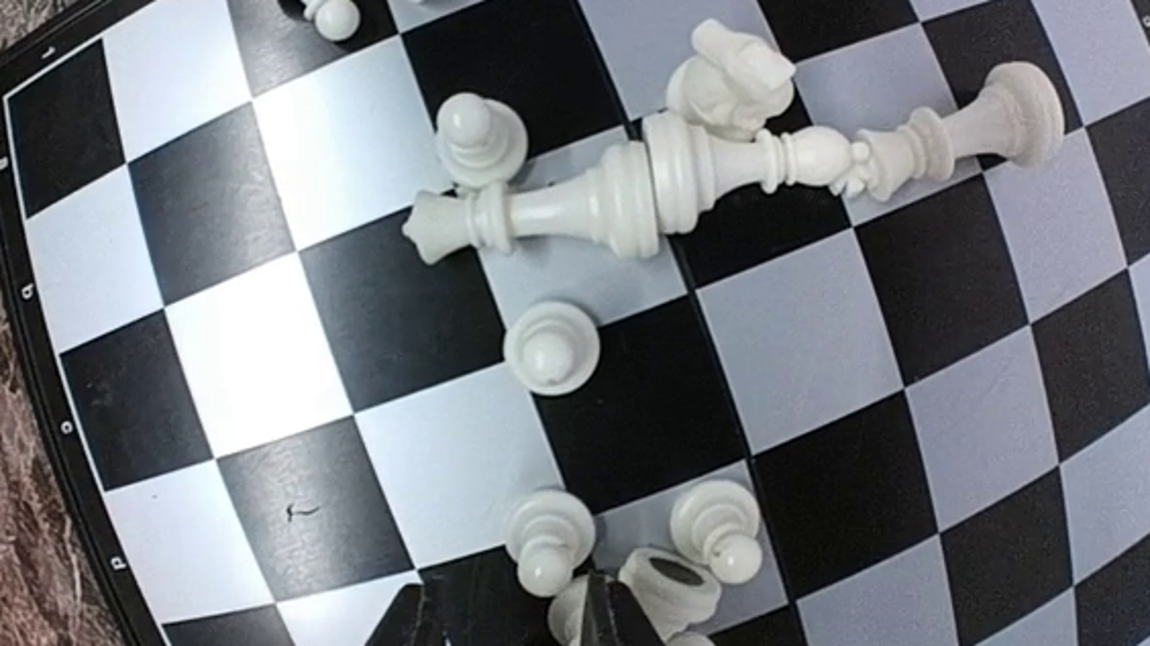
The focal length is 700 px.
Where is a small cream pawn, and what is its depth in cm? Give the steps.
Pixel: (482, 143)
Opposite edges: (437, 141), (527, 141)
Size in pixels = 527 - 437 = 90 px
Physical size ≈ 1.5 cm
Depth = focal length * physical size / size in pixels = 700 * 1.5 / 90 = 11.7 cm
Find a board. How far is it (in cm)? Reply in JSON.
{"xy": [292, 428], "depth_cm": 12.4}
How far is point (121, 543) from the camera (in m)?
0.127
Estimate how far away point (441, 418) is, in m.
0.121
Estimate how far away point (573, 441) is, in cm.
11.9
